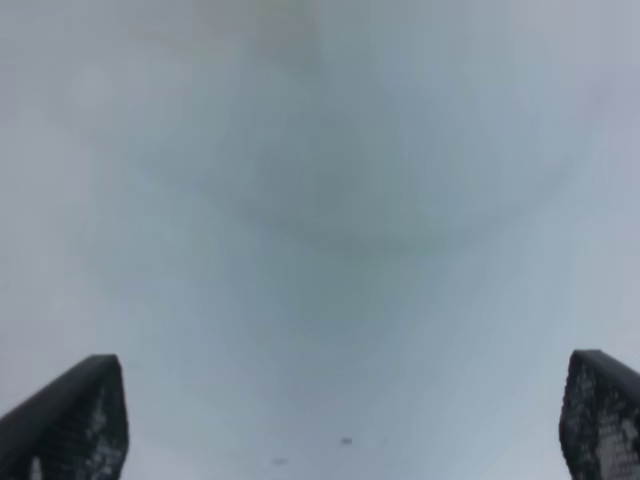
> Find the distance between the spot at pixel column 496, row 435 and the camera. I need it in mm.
Roughly 252mm
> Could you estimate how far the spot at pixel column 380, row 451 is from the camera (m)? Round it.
Roughly 0.25m
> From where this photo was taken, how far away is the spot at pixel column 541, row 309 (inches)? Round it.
Roughly 10in
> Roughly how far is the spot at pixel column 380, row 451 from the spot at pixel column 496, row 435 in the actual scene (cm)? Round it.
Roughly 5cm
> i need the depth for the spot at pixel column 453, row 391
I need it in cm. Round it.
Roughly 25cm
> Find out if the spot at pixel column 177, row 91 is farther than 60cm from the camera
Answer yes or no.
No
